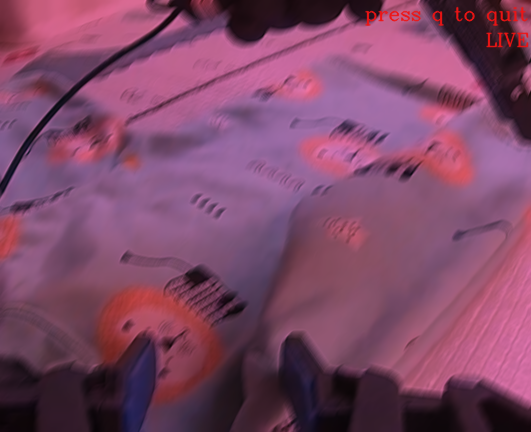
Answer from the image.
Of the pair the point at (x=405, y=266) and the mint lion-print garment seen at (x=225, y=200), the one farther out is the mint lion-print garment seen at (x=225, y=200).
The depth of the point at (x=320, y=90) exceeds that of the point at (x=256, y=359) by 0.273 m.
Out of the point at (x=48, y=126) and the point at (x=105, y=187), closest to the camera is the point at (x=105, y=187).
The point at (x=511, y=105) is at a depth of 0.259 m.
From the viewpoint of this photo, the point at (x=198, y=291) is 0.247 m away.
